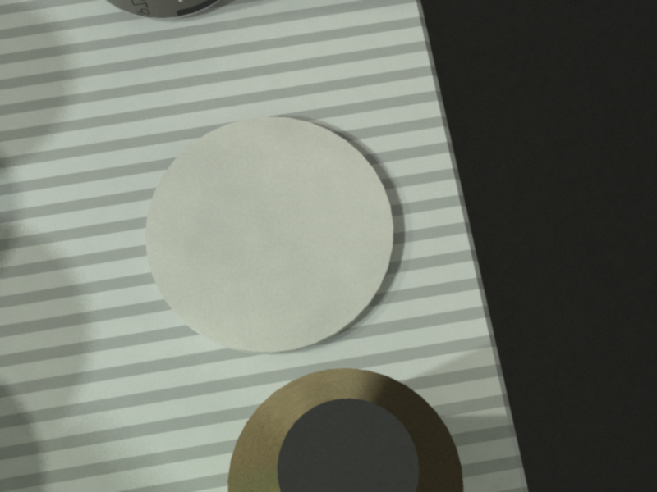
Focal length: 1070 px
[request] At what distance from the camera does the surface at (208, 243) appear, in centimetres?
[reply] approximately 37.0 cm
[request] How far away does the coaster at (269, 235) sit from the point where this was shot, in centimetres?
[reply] approximately 37.1 cm
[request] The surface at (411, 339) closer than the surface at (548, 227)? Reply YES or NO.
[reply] YES
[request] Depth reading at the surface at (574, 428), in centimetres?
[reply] approximately 113.3 cm
